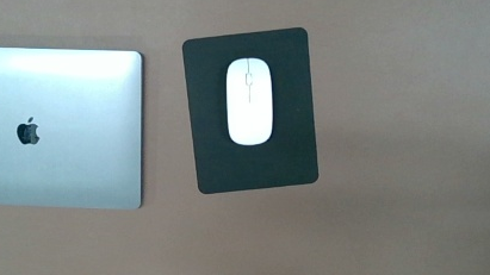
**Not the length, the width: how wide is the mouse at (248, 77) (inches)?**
2.3

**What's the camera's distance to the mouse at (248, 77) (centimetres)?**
58.9

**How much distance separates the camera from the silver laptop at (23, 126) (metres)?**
0.613

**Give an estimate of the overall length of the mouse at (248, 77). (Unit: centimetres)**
11.4

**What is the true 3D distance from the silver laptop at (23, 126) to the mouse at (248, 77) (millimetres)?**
305

